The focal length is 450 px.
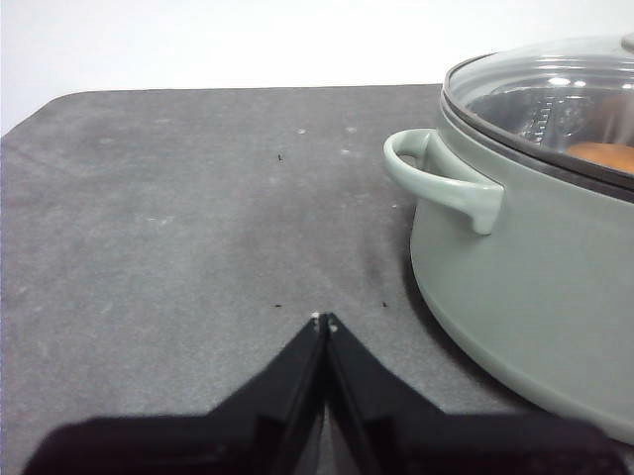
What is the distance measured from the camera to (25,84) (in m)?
0.687

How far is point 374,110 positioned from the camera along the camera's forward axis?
631 millimetres

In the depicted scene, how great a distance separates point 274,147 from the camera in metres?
0.523

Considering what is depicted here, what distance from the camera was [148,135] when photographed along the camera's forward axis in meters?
0.553

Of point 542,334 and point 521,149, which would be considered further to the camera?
point 542,334

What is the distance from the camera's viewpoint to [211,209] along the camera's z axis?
407mm

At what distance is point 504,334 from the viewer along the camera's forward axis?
0.720 ft

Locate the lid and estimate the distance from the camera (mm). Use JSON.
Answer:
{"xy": [555, 99], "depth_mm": 313}

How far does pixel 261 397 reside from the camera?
0.275 ft

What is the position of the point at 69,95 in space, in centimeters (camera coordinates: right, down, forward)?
(-38.6, -21.7, 68.5)

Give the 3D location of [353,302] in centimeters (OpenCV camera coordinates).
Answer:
(1.9, 4.4, 30.7)

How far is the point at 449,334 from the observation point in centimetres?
28.4

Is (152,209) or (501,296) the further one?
(152,209)

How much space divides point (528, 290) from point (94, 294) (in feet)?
0.892

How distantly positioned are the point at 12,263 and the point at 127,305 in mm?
110

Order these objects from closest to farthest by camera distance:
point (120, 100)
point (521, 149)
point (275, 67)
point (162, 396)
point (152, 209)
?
1. point (521, 149)
2. point (162, 396)
3. point (152, 209)
4. point (120, 100)
5. point (275, 67)

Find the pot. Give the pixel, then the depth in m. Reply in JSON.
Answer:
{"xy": [525, 268], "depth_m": 0.198}

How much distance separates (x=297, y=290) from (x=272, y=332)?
0.043m

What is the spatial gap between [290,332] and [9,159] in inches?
16.02

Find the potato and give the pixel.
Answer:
(603, 157)
